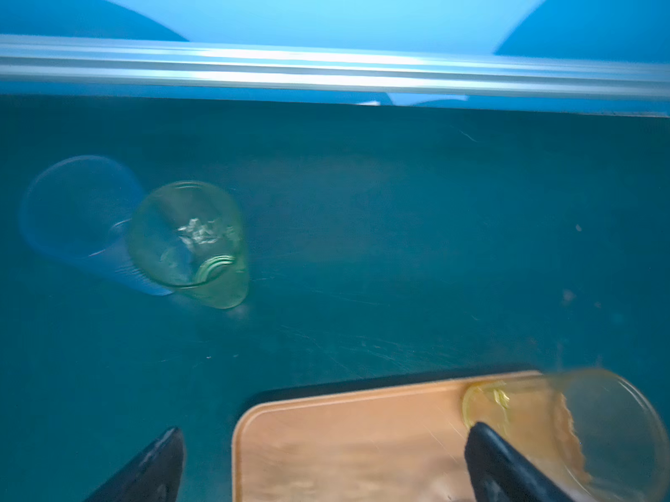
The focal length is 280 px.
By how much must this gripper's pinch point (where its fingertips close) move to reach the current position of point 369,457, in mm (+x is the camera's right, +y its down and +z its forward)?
(42, 151, 200)

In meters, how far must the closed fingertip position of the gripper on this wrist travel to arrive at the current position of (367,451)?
0.252

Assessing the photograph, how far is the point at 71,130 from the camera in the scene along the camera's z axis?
38.4 cm

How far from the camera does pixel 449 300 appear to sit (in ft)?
1.191

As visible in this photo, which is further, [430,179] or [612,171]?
[612,171]

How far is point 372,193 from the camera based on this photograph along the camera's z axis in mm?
404

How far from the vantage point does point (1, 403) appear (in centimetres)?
26.6

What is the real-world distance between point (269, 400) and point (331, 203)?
0.243 metres

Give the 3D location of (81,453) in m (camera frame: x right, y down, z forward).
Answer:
(-0.259, 0.193, 0.260)

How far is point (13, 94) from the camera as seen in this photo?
393 mm

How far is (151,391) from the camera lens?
28.6 centimetres

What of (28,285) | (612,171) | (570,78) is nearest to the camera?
(28,285)

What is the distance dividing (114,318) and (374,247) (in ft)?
1.055

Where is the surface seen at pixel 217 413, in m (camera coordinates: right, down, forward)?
(-0.128, 0.165, 0.287)

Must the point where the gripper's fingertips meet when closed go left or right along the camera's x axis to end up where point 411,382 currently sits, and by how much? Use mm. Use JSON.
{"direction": "right", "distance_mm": 93}

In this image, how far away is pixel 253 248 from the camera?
35.5cm

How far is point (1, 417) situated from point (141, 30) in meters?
0.424

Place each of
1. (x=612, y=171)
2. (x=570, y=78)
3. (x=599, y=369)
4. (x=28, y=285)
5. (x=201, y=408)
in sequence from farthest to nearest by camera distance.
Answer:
(x=612, y=171) → (x=570, y=78) → (x=599, y=369) → (x=28, y=285) → (x=201, y=408)

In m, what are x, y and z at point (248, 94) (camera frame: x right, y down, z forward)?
(-0.129, -0.214, 0.429)

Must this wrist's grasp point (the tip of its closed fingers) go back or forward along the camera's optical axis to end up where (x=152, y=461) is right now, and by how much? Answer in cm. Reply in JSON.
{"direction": "back", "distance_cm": 2.0}

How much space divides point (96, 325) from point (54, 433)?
10.5cm

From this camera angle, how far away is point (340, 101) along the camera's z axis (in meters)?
0.452

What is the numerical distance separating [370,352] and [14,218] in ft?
1.520

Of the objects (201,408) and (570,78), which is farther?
(570,78)

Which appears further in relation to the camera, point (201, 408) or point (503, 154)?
point (503, 154)

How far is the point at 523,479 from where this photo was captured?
6.6 centimetres

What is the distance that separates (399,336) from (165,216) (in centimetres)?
27.3
